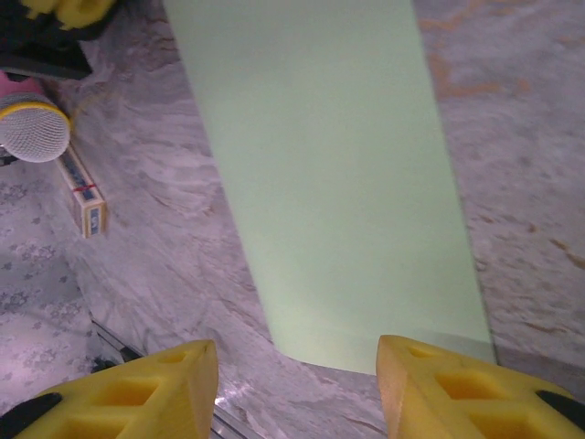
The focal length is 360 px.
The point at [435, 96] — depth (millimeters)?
84 mm or so.
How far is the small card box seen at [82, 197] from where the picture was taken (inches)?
Estimated at 12 in.
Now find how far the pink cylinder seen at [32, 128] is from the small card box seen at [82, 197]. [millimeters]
Roughly 64 mm.
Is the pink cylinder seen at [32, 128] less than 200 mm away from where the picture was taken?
No.
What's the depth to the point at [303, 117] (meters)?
Around 0.12 m.
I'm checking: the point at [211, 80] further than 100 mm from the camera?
Yes.
